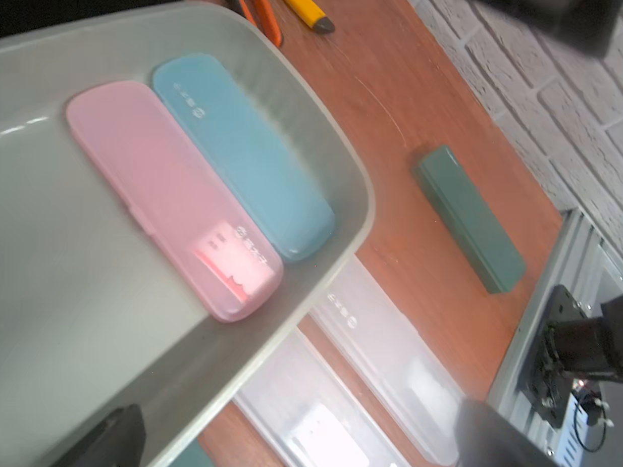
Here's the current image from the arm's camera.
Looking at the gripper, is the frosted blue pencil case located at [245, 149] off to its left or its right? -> left
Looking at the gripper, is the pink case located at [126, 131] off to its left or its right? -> left
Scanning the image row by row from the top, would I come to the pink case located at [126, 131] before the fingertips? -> yes
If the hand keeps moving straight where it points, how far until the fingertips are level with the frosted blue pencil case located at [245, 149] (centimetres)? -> 26.3
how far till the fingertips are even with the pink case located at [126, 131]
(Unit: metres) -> 0.222
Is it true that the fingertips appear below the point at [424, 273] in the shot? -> yes
